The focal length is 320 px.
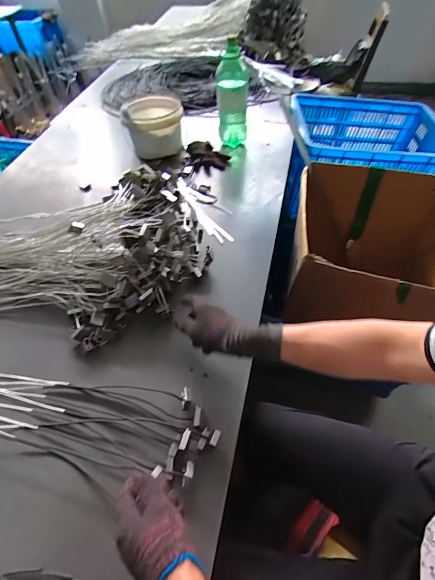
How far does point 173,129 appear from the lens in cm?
118.6

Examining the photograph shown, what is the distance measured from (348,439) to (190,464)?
30.1 cm

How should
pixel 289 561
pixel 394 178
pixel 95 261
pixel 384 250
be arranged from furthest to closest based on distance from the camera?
1. pixel 384 250
2. pixel 394 178
3. pixel 95 261
4. pixel 289 561

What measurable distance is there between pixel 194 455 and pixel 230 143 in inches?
44.09

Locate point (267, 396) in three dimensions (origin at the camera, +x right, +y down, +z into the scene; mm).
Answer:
(154, 327, 969)

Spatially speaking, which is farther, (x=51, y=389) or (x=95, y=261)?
(x=95, y=261)

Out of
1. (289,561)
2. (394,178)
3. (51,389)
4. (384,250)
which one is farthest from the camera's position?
(384,250)

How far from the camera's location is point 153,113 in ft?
4.037

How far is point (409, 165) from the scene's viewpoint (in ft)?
3.966

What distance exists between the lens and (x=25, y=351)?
28.07 inches

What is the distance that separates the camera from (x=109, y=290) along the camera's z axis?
713 mm

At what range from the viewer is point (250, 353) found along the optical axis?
53.3cm

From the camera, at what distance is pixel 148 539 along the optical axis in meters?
0.350

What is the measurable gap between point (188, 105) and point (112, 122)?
491mm

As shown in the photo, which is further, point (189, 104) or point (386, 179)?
point (189, 104)

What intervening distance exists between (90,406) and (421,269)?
1341 millimetres

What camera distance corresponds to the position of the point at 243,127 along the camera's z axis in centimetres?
118.9

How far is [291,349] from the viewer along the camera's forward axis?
49.1 centimetres

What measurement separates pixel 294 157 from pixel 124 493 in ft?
3.680

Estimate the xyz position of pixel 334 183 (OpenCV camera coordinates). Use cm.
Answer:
(39.9, -36.2, 107.7)

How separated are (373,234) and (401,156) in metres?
0.293

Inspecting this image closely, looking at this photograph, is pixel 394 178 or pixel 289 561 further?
pixel 394 178

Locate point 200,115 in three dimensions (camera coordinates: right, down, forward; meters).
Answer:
(-0.079, -0.830, 1.503)
